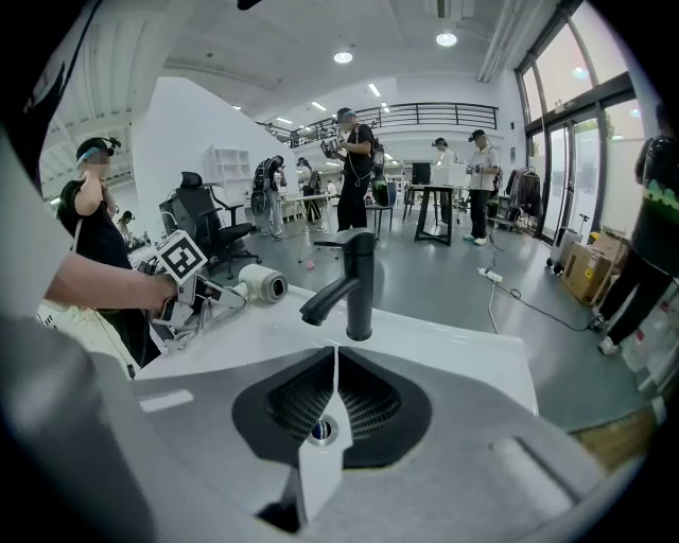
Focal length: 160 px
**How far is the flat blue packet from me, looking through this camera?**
Not in the image.

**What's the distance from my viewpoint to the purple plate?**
Not in this picture.

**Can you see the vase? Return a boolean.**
False

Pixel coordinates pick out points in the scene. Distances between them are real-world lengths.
**What's the distance between the spot at (219, 147) and the spot at (214, 161)?**
About 56.0 cm.

**Where in the image can you see a black faucet?**
(350, 280)

**I'd like the distance from the camera to the spot at (274, 319).**
About 30.0 cm.

